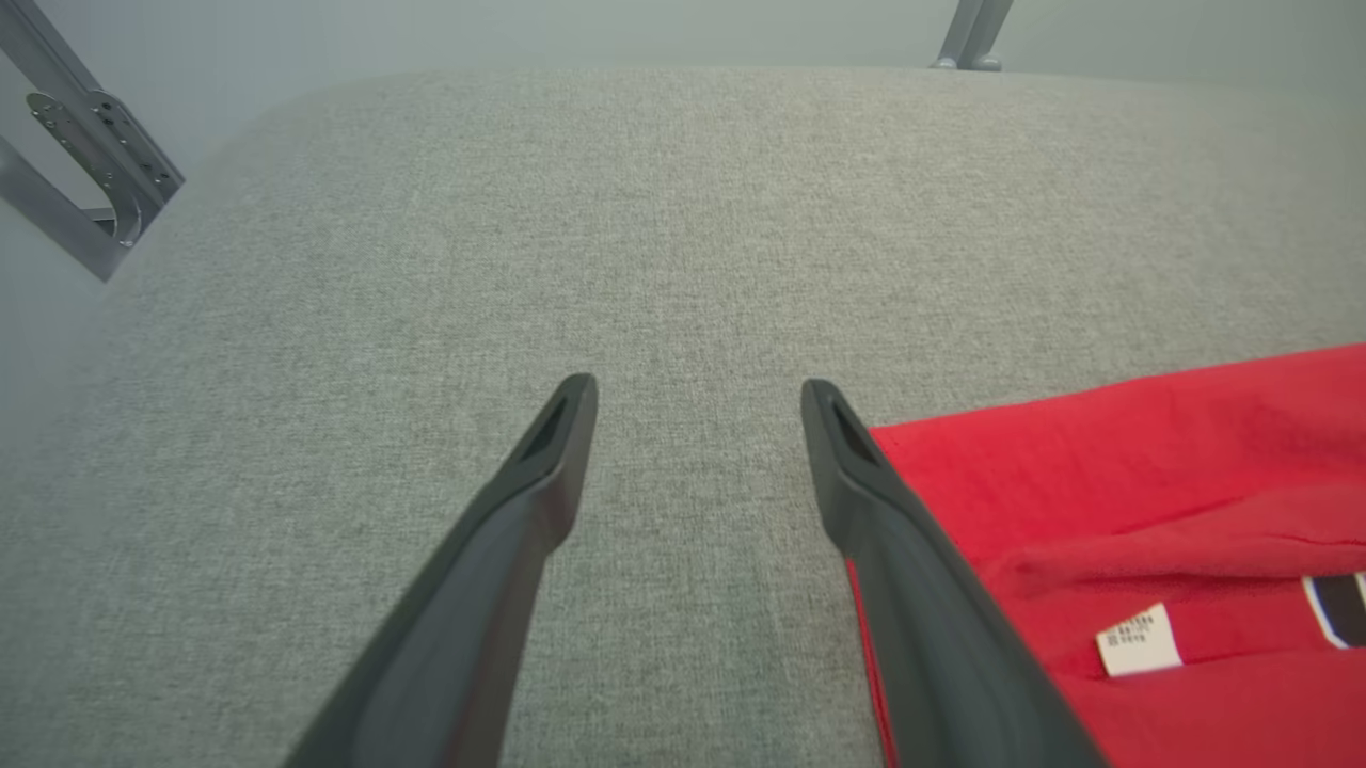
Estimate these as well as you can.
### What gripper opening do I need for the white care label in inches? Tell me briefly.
Just about 0.5 inches.

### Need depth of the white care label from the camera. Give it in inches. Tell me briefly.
Approximately 5.0 inches.

